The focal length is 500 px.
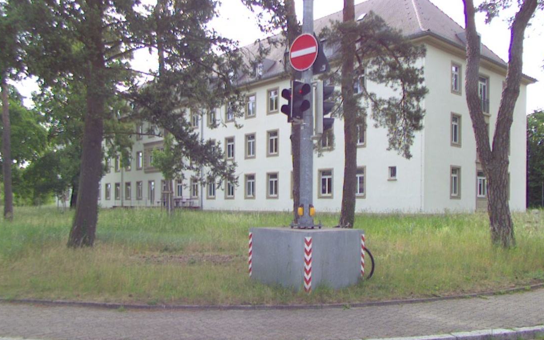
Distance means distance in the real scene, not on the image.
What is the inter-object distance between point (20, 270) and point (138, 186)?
51.5 meters

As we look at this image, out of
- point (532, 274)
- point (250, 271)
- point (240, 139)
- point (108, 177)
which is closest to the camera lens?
point (250, 271)

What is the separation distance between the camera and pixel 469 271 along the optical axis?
9884mm

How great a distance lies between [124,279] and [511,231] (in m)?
9.53

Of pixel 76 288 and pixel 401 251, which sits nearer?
pixel 76 288

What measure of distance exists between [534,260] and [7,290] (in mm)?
10448

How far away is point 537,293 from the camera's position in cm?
862

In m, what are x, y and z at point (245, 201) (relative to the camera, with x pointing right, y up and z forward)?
(-2.40, -2.77, 44.89)

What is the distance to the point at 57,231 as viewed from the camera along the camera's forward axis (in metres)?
14.8

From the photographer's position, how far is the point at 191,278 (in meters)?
8.47

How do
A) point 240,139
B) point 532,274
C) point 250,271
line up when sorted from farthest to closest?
1. point 240,139
2. point 532,274
3. point 250,271

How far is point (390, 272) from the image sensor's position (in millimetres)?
9504

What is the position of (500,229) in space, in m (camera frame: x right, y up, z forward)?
(5.69, -1.45, 12.68)

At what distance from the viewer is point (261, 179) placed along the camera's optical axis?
43.5 metres

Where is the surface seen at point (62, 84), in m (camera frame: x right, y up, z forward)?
(-3.89, 1.53, 9.17)

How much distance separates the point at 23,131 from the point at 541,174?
247 ft

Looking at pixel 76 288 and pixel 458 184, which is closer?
pixel 76 288

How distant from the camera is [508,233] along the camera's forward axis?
493 inches

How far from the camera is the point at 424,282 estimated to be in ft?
28.3

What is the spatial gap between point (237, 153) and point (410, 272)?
36898mm

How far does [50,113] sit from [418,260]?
4842cm

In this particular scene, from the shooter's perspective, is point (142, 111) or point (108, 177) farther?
point (108, 177)

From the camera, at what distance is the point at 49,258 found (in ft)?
34.4
